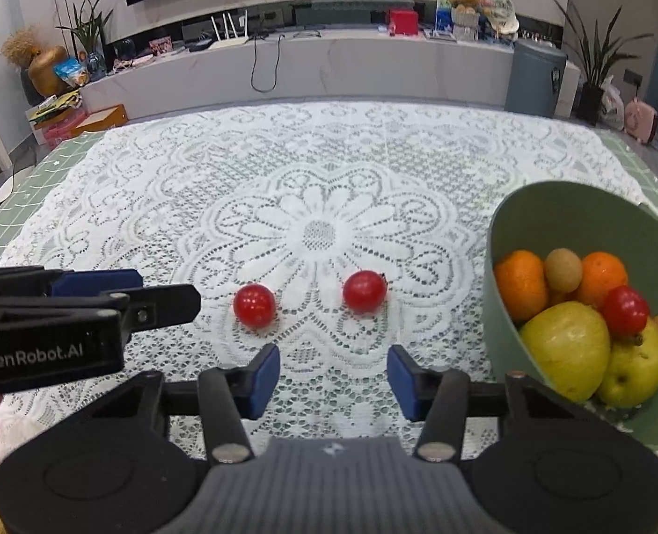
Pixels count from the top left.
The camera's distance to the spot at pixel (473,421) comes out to 183 mm.
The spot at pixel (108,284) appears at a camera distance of 170 mm.
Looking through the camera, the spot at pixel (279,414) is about 199 mm away.
